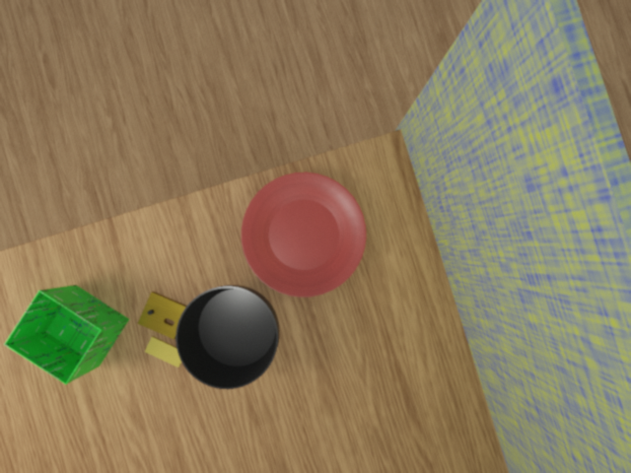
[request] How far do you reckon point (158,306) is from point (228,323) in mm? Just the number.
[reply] 139
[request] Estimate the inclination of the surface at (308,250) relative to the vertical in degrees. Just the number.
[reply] 90
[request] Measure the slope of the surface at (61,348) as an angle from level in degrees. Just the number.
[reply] 89
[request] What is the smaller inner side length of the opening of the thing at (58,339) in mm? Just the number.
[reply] 106
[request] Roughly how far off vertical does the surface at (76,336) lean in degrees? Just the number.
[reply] 90
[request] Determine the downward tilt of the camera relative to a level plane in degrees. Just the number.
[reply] 88
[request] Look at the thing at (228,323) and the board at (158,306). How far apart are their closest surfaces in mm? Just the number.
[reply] 22
